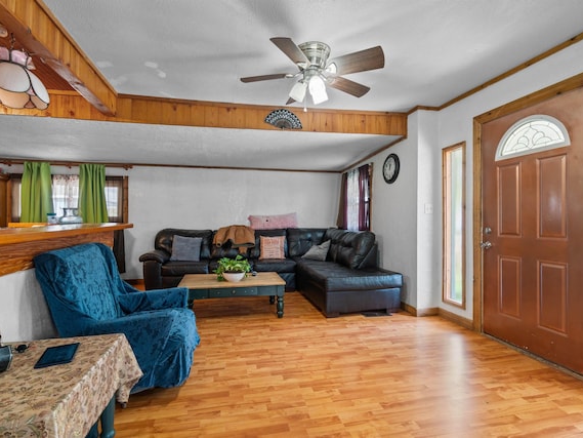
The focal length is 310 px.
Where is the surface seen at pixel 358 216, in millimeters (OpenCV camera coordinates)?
(1102, -35, 5151)

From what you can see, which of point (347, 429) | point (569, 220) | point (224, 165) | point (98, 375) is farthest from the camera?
point (224, 165)

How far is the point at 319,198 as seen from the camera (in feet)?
19.8

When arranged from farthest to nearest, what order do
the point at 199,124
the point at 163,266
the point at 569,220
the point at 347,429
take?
1. the point at 163,266
2. the point at 199,124
3. the point at 569,220
4. the point at 347,429

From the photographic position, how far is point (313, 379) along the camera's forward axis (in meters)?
2.12

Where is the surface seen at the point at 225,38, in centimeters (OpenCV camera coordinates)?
(-44, -123, 212)

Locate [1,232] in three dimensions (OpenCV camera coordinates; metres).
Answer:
(-1.29, 0.06, 1.40)

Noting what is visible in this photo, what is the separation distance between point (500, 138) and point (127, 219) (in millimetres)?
5352

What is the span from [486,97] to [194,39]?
2.53 metres

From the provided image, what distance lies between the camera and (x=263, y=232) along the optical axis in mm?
5450

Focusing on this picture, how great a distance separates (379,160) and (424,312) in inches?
83.9

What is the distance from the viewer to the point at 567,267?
2163 mm

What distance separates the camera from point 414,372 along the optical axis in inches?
86.5

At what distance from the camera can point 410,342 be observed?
9.01 feet

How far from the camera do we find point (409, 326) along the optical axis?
10.3ft

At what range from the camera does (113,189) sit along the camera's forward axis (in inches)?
208

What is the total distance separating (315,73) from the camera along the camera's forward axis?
7.40 feet

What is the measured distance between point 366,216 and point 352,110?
182cm

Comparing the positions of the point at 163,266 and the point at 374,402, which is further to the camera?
the point at 163,266

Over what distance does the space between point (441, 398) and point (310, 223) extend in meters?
4.31

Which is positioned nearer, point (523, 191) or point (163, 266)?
point (523, 191)

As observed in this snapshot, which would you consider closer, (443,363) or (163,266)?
(443,363)

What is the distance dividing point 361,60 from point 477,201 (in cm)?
184
